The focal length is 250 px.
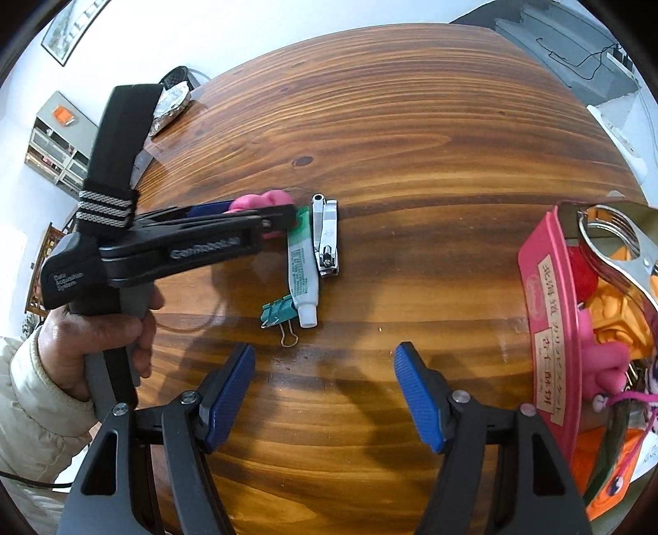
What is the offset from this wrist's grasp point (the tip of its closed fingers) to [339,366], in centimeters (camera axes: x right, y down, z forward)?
(1.0, 1.9, 3.0)

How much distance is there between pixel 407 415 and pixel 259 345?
4.57 inches

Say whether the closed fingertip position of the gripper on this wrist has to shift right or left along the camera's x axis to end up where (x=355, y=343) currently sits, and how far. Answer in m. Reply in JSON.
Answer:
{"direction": "right", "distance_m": 0.020}

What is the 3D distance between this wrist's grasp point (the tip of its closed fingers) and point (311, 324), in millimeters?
40

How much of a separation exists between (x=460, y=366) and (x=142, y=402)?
308 mm

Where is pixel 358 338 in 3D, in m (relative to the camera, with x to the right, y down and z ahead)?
(0.023, 0.038, 0.161)

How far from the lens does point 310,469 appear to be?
13.9 centimetres

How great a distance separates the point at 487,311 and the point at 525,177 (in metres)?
0.132

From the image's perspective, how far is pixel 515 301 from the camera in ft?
0.437

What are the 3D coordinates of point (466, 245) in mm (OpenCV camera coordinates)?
(101, -25, 157)

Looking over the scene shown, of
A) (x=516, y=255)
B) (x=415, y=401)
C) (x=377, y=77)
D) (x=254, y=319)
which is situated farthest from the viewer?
(x=377, y=77)

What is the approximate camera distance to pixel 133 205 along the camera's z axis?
9.2cm

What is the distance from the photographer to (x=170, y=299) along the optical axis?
0.232 m

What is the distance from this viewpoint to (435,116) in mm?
205

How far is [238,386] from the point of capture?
9.5 centimetres

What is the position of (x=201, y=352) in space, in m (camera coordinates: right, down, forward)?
(-0.107, 0.063, 0.197)

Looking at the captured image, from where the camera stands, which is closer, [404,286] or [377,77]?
[404,286]

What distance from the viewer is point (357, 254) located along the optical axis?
181 mm

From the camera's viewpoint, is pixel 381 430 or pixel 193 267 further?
pixel 381 430

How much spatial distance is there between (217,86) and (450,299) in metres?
0.676

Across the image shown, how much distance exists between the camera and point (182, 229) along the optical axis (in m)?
0.102

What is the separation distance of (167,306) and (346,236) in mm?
197

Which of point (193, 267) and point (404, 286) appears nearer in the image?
point (193, 267)

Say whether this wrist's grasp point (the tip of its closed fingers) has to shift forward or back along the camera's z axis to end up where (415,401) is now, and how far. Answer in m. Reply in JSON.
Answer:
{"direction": "back", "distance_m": 0.042}

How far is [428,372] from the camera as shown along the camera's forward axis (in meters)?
0.091

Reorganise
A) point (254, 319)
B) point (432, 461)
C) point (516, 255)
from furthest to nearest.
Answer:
point (254, 319) > point (516, 255) > point (432, 461)

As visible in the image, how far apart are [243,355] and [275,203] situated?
0.129 m
